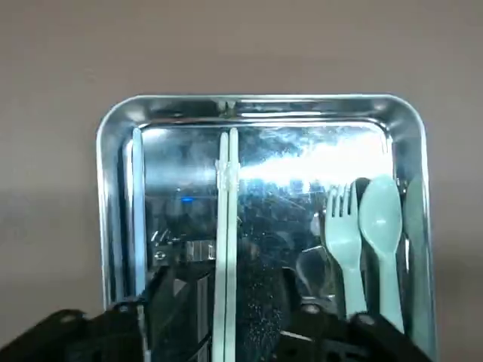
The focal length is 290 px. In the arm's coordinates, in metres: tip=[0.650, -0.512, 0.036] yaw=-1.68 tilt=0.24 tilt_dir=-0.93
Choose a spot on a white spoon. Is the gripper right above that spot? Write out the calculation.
White spoon: at (379, 210)
Spot straight below the gripper: (222, 266)
Offset right in the picture ≈ 0.109 m
Offset up in the picture ≈ 0.034 m
Picture right, in the arm's axes = (cos(yaw), sin(yaw)) = (cos(-1.68), sin(-1.68)) = (-0.109, -0.994)
Picture up, in the arm's axes = (-sin(yaw), cos(yaw)) = (0.994, -0.109)
Move = offset right × picture right + offset up × picture up = 0.109 × (-0.109, -0.994) + 0.034 × (0.994, -0.109) = (0.022, -0.112) m
Target = tip + move = (0.650, -0.512) + (0.022, -0.112) = (0.672, -0.624) m
Distance to move = √(0.022² + (-0.112)²) = 0.114 m
Lined up (within 0.02 m)? 0.114 ≥ 0.02, so no
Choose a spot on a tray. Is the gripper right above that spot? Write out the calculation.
Tray: at (306, 145)
Spot straight below the gripper: (222, 266)
Offset right in the picture ≈ 0.058 m
Offset up in the picture ≈ 0.080 m
Picture right, in the arm's axes = (cos(yaw), sin(yaw)) = (cos(-1.68), sin(-1.68)) = (-0.109, -0.994)
Picture up, in the arm's axes = (-sin(yaw), cos(yaw)) = (0.994, -0.109)
Move = offset right × picture right + offset up × picture up = 0.058 × (-0.109, -0.994) + 0.080 × (0.994, -0.109) = (0.073, -0.066) m
Target = tip + move = (0.650, -0.512) + (0.073, -0.066) = (0.723, -0.578) m
Distance to move = √(0.073² + (-0.066)²) = 0.098 m
Lined up (within 0.02 m)? 0.098 ≥ 0.02, so no
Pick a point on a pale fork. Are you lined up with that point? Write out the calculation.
Pale fork: at (343, 235)
Spot straight below the gripper: (222, 266)
Offset right in the picture ≈ 0.084 m
Offset up in the picture ≈ 0.017 m
Picture right, in the arm's axes = (cos(yaw), sin(yaw)) = (cos(-1.68), sin(-1.68)) = (-0.109, -0.994)
Picture up, in the arm's axes = (-sin(yaw), cos(yaw)) = (0.994, -0.109)
Move = offset right × picture right + offset up × picture up = 0.084 × (-0.109, -0.994) + 0.017 × (0.994, -0.109) = (0.008, -0.085) m
Target = tip + move = (0.650, -0.512) + (0.008, -0.085) = (0.658, -0.597) m
Distance to move = √(0.008² + (-0.085)²) = 0.085 m
Lined up (within 0.02 m)? 0.085 ≥ 0.02, so no
